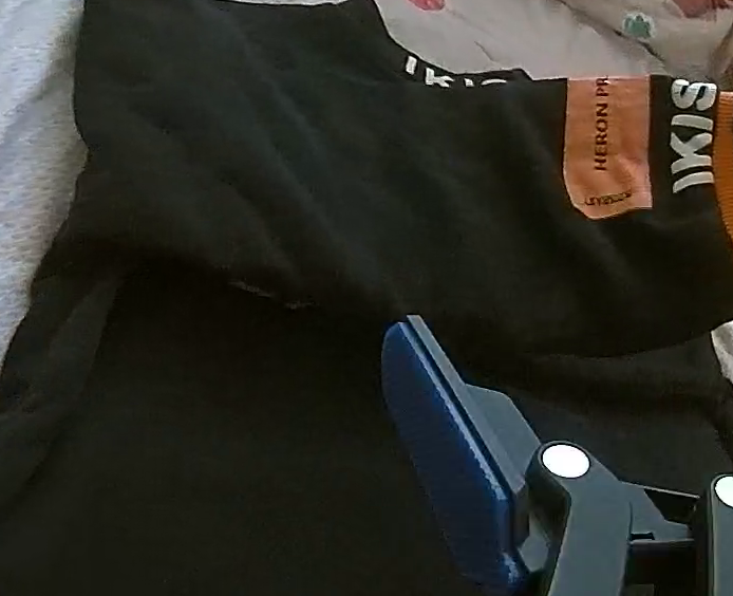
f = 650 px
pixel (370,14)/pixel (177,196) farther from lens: Pixel (370,14)
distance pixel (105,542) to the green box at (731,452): Green box not found
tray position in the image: Not visible
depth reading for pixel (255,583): 176 millimetres
